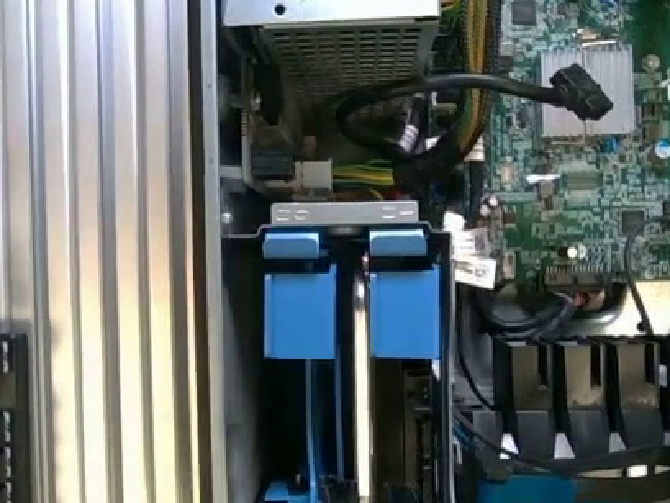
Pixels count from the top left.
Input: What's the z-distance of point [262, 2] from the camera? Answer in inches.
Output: 7.4 in.
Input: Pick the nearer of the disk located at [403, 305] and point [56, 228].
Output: The disk located at [403, 305].
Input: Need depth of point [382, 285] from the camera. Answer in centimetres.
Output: 19.6 cm.
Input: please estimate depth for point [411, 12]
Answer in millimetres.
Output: 185 mm.
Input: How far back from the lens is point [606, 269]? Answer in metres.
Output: 0.328 m.
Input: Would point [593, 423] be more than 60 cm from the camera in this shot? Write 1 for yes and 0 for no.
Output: 0
